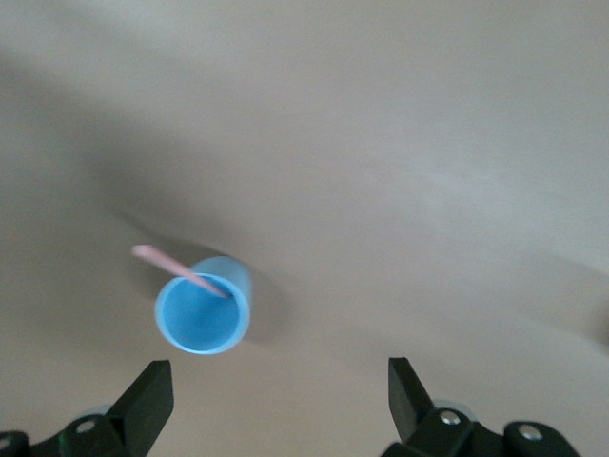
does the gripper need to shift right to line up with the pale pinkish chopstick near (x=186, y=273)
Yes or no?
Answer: No.
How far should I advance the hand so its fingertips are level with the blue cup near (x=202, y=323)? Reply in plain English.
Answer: In the pointing direction, the distance still to close between the jaws and the blue cup near (x=202, y=323) is 0.218 m.
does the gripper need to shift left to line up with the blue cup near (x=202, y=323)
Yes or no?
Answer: Yes.
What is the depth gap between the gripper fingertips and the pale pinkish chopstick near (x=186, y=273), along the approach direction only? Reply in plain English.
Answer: For the fingertips to be even with the pale pinkish chopstick near (x=186, y=273), the arm must advance 0.181 m.
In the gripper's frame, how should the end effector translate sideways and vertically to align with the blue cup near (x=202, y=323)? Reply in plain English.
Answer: In the gripper's own frame, pointing the fingers straight at the blue cup near (x=202, y=323) calls for a shift of 0.097 m left and 0.064 m down.
